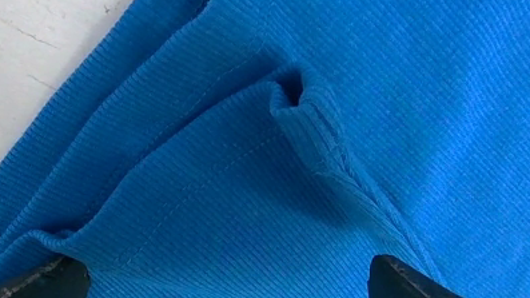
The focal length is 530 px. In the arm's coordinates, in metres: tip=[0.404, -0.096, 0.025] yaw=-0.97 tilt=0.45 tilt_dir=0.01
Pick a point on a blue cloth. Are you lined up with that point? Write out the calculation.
Blue cloth: at (426, 74)
Going straight down, the gripper lands at: (220, 259)
Error right in the picture ≈ 0.060 m
Error up in the picture ≈ 0.049 m
Picture right, in the arm's axes = (cos(yaw), sin(yaw)) = (cos(-0.97), sin(-0.97)) = (0.565, -0.825)
Picture up, in the arm's axes = (-sin(yaw), cos(yaw)) = (0.825, 0.565)
Move = error right × picture right + error up × picture up = 0.060 × (0.565, -0.825) + 0.049 × (0.825, 0.565) = (0.074, -0.022) m
New position = tip + move = (0.404, -0.096) + (0.074, -0.022) = (0.478, -0.118) m
Length of the move = √(0.074² + (-0.022)²) = 0.077 m
Lined up (within 0.02 m)? 0.077 ≥ 0.02, so no
